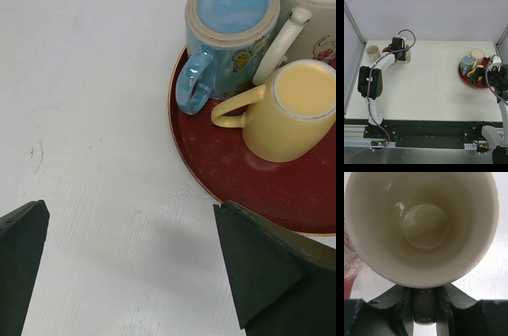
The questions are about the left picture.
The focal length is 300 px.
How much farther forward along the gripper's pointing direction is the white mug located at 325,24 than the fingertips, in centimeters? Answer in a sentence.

The forward offset of the white mug located at 325,24 from the gripper's fingertips along the approach axis is 19.4 cm.

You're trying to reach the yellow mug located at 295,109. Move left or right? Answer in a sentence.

To bring the tool in line with the yellow mug located at 295,109, nudge it right.

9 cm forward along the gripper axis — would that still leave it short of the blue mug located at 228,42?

Yep.

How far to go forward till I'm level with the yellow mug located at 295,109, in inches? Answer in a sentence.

Depth-wise, along the approach, the yellow mug located at 295,109 lies in front of the fingers by 4.5 in.

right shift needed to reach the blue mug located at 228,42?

Yep.

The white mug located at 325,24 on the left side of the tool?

Nope.

